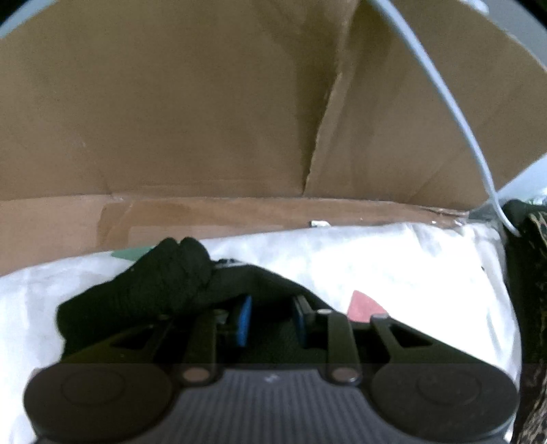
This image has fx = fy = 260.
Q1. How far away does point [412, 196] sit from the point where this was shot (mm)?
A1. Around 239 millimetres.

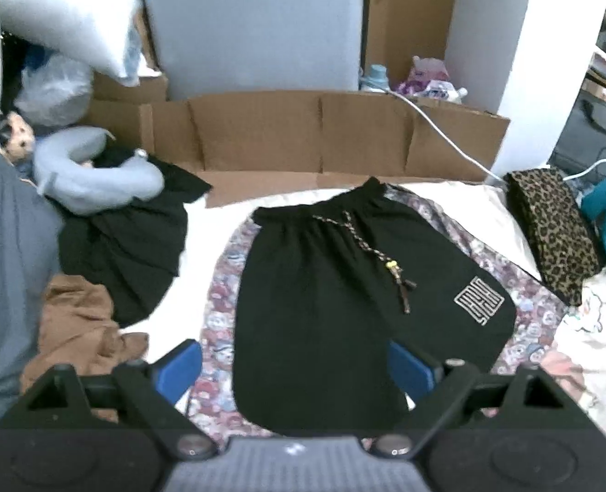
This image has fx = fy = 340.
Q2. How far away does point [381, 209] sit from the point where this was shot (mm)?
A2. Around 657 millimetres.

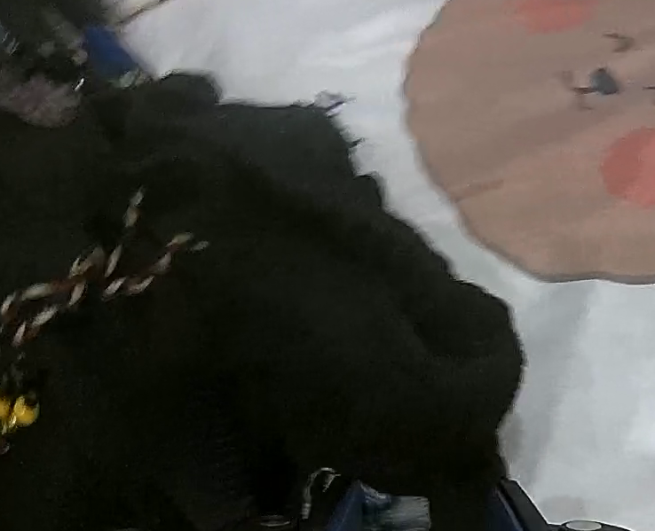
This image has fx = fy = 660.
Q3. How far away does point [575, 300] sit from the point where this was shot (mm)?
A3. Around 212 millimetres.

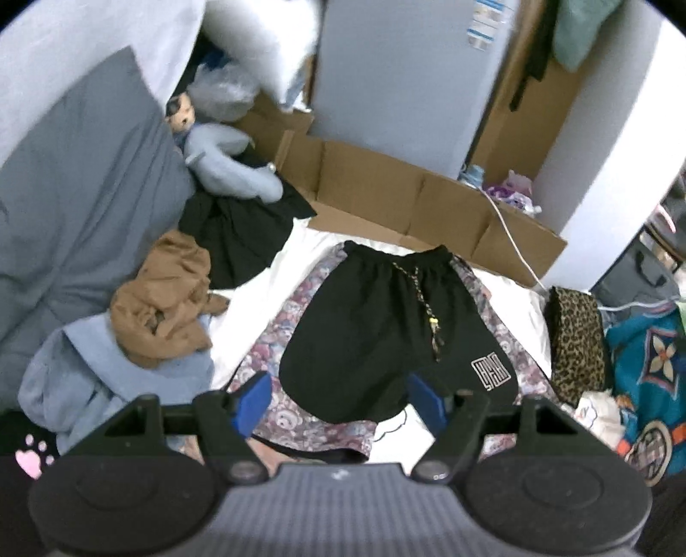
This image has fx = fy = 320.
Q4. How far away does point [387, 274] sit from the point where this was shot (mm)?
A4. Around 710 millimetres.

